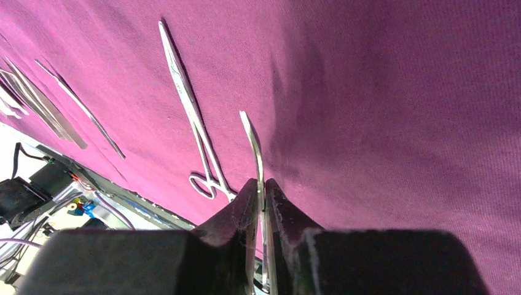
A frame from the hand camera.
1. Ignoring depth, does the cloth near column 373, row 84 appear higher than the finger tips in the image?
yes
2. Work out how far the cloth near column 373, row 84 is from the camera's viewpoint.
8.7cm
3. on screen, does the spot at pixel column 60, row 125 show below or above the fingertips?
above
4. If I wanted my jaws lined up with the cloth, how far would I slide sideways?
right: 3.7cm
